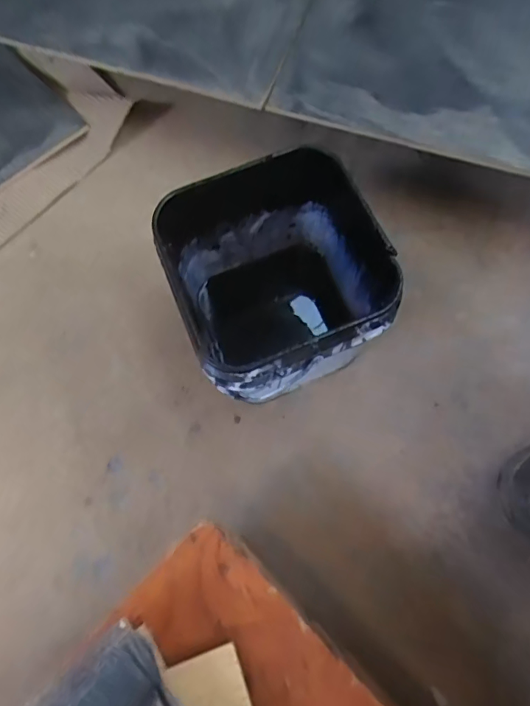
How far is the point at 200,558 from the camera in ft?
1.553

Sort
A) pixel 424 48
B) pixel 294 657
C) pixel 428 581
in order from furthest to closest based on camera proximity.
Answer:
pixel 424 48
pixel 428 581
pixel 294 657

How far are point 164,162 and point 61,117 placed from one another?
0.556ft

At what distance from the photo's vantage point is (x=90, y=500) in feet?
1.989

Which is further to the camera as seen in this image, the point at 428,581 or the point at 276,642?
the point at 428,581

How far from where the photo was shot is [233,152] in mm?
729

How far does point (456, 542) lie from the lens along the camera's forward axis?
1.865ft

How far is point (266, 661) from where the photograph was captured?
0.453 meters

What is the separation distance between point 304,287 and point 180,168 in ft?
0.901

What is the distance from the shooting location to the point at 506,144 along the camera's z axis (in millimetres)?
587

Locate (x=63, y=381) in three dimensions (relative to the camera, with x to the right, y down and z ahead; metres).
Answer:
(-0.259, 0.036, 0.646)

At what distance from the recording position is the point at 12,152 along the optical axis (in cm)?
74.4

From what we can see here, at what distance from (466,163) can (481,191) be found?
0.103 metres

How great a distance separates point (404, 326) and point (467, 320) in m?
0.086

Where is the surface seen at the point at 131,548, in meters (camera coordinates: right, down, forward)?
(-0.153, 0.224, 0.585)

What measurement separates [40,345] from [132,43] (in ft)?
1.363

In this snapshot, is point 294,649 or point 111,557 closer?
point 294,649

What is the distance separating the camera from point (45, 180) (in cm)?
72.0

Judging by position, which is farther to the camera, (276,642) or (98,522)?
(98,522)

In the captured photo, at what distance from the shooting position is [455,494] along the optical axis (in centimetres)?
57.7

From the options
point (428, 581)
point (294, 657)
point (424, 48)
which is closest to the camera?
point (294, 657)

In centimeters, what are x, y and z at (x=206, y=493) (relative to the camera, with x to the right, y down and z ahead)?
(-6.8, 16.3, 58.9)

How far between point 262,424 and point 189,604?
0.693 feet
